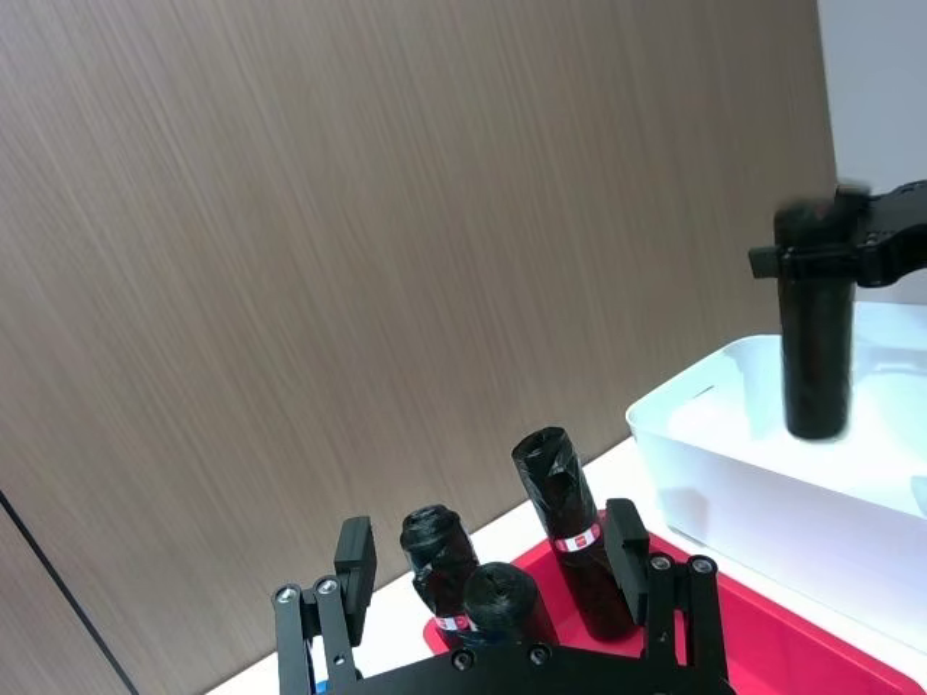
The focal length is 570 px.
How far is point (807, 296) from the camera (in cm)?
32.6
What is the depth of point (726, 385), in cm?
56.9
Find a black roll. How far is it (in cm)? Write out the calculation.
Pixel: (503, 604)
Endpoints: (464, 604), (543, 602)
Size in the image = sqrt((543 - 464)^2 + (604 - 602)^2) = 79 px
True size: about 4.0 cm
Distance from the camera = focal length * true size / size in the image = 570 * 4.0 / 79 = 28.9 cm
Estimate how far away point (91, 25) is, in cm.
41.7
